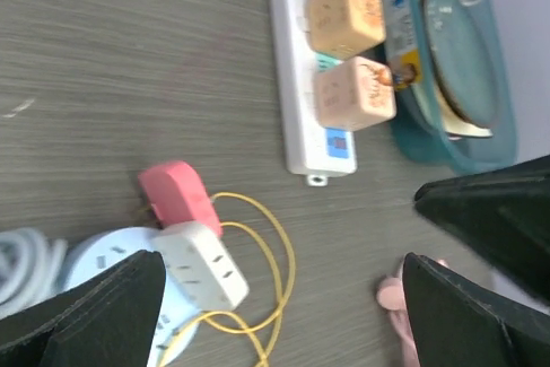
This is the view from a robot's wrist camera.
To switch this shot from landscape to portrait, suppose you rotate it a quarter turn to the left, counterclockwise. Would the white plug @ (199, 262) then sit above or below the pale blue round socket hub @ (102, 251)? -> above
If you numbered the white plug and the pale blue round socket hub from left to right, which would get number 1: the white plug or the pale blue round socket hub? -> the pale blue round socket hub
